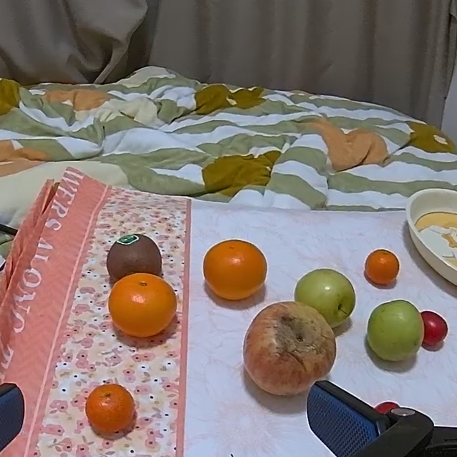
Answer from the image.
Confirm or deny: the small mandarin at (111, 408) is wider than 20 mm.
yes
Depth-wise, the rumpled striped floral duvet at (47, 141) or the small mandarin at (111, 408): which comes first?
the small mandarin
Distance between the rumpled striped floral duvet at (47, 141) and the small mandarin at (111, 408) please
34.0 in
